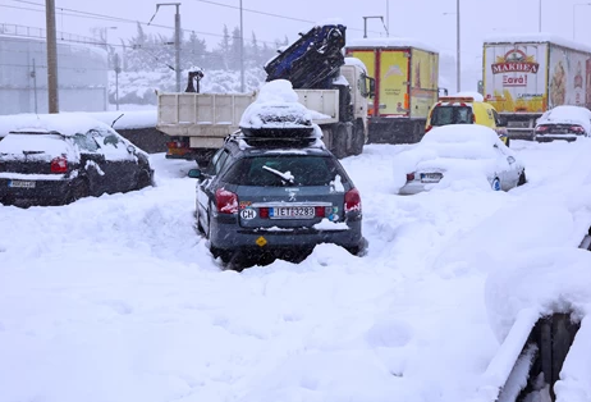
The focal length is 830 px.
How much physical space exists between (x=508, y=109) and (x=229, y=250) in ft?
84.3

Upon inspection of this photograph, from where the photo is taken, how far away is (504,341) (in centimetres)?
463

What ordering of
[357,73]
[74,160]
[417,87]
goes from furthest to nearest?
1. [417,87]
2. [357,73]
3. [74,160]

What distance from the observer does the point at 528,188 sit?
53.4ft

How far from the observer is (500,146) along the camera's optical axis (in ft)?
51.8

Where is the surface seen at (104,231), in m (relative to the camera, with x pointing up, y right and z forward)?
(-0.41, -2.63, 11.46)

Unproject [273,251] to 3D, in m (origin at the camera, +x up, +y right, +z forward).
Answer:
(-0.54, -0.24, 8.87)

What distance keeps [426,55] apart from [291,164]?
2216 cm

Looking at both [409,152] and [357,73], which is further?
[357,73]

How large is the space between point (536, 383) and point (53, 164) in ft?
34.7

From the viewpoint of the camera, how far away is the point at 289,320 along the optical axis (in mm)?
6786

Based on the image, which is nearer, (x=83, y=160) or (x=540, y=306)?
(x=540, y=306)

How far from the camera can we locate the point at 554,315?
4576mm

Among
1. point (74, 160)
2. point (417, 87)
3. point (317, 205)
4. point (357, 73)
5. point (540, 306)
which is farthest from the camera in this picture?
point (417, 87)

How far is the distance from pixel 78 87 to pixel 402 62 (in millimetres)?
49677

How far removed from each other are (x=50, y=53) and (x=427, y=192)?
9.07 meters

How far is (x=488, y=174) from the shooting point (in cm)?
1445

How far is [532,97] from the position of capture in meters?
32.0

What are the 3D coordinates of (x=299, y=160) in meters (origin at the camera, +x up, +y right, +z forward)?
(0.44, 0.05, 9.17)

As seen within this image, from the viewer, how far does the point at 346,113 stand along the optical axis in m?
23.3

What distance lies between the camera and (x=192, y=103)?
18.9m

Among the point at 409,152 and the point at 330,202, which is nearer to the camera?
the point at 330,202

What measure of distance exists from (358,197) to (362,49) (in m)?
20.1
